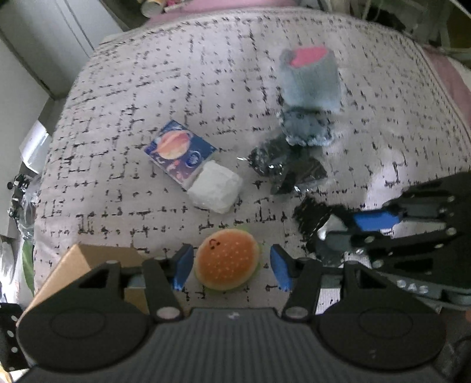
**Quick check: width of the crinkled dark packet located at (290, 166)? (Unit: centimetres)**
6 centimetres

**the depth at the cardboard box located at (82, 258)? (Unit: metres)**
0.12 metres

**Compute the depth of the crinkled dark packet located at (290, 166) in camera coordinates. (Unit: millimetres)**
188 millimetres

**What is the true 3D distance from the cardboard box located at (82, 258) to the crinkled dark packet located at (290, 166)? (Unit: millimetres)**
182 millimetres

